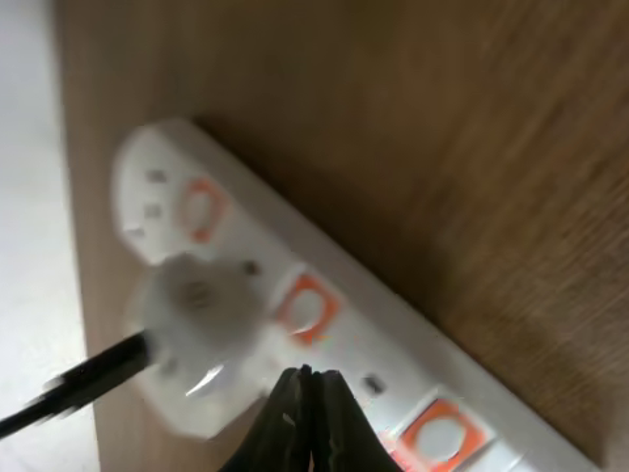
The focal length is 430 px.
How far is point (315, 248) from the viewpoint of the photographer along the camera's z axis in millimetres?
140

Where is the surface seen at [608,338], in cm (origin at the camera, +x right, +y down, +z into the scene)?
(7.2, 2.5, 10.4)

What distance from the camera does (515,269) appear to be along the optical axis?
0.366ft

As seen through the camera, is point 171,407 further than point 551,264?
Yes

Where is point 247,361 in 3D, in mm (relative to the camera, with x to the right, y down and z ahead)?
(-21, 39, 132)

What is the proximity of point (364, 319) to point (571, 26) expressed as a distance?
3.41 inches

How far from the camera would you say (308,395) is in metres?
0.082

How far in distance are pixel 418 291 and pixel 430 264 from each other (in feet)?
0.037

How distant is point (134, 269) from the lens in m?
0.273

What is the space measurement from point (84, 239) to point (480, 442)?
29.5cm

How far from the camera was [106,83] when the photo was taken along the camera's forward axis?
206mm

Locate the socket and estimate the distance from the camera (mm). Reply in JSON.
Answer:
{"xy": [358, 333], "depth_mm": 127}

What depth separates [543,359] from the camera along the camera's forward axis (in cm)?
11.7

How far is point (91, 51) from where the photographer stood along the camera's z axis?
0.673 ft

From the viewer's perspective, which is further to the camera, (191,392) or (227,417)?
(227,417)

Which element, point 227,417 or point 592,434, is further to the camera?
point 227,417

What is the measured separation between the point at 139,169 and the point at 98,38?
8.1cm

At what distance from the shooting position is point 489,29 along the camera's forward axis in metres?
0.094
